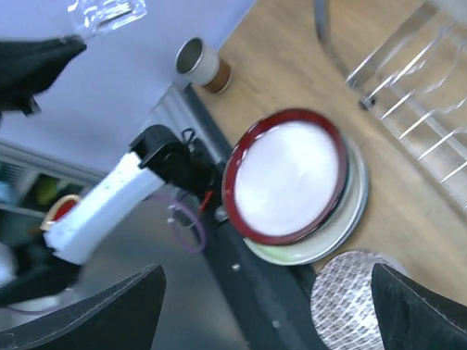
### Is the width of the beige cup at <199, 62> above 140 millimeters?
Nope.

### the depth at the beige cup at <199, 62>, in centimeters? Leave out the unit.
64.0

